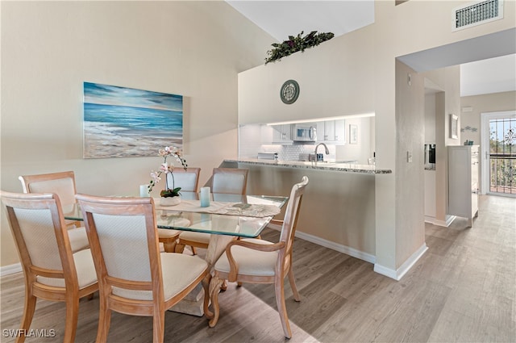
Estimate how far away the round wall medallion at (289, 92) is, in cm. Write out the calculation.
Opposite edges: (289, 79), (289, 104)
Physical span ≈ 35.2 cm
Span in pixels = 104 - 79 = 25 px
Focal length ≈ 260 px
Depth = focal length · physical span / span in pixels = 260 · 35.2 / 25 = 366.1 cm
